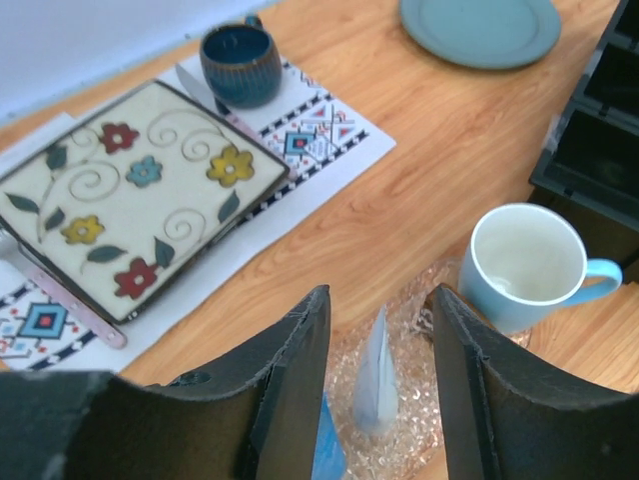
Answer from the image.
[request] narrower than 9.4 centimeters, the tray near (138, 189)? Return JSON.
[reply] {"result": false}
[request] Let me know the depth of the tray near (138, 189). [centimetres] Return JSON.
[reply] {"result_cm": 42.7}
[request] Not the pixel distance, the real one: how far is the tray near (138, 189) from the blue handle near (605, 269) in centimetres? Return JSON.
[reply] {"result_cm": 42.8}
